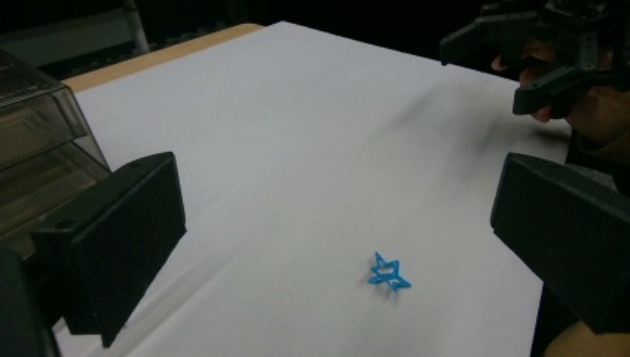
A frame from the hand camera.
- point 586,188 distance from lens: 7 cm
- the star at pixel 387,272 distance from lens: 22 cm
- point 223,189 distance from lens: 28 cm
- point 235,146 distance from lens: 33 cm
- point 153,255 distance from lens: 8 cm
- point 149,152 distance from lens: 31 cm
